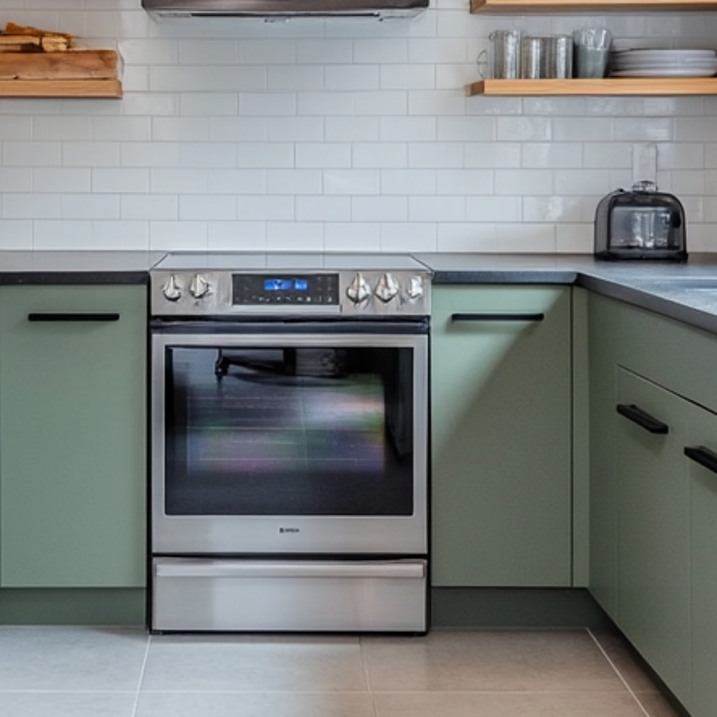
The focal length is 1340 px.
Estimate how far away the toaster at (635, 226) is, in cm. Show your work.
Edge pixels: (594, 221), (685, 221)
True size ≈ 25.1 cm
Size in the image = 685 - 594 = 91 px
Depth = focal length · true size / size in the image = 1340 · 25.1 / 91 = 369.6 cm
